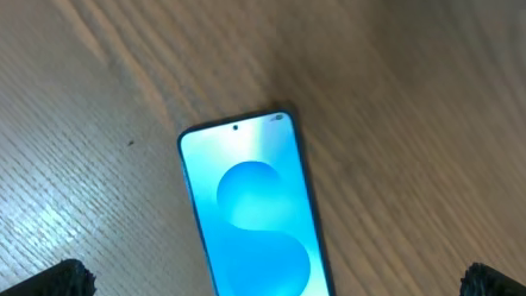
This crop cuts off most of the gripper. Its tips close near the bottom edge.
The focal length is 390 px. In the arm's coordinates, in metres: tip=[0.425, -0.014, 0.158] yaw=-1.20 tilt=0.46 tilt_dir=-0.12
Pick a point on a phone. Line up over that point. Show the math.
Phone: at (245, 170)
Where the gripper would land: (220, 187)
Error right in the image ≈ 0.016 m
Error up in the image ≈ 0.011 m
Image right, in the arm's axes = (cos(yaw), sin(yaw)) = (cos(-1.20), sin(-1.20)) = (0.362, -0.932)
Image up, in the arm's axes = (-sin(yaw), cos(yaw)) = (0.932, 0.362)
Move = error right × image right + error up × image up = 0.016 × (0.362, -0.932) + 0.011 × (0.932, 0.362) = (0.016, -0.011) m
Target = tip + move = (0.425, -0.014) + (0.016, -0.011) = (0.441, -0.025) m
Length of the move = √(0.016² + (-0.011)²) = 0.019 m
Already lined up (within 0.02 m)? 0.019 < 0.02, so yes
